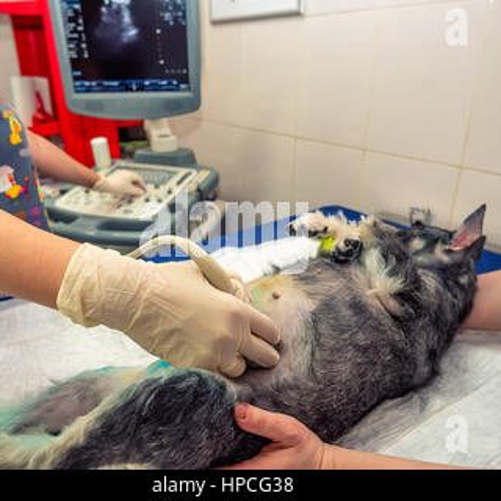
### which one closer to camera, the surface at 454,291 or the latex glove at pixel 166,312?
latex glove at pixel 166,312

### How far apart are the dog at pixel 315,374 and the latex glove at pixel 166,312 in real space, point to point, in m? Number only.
0.154

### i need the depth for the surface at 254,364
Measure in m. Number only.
0.452

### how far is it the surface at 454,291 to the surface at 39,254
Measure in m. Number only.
0.437

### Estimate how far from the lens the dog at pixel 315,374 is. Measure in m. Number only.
0.453

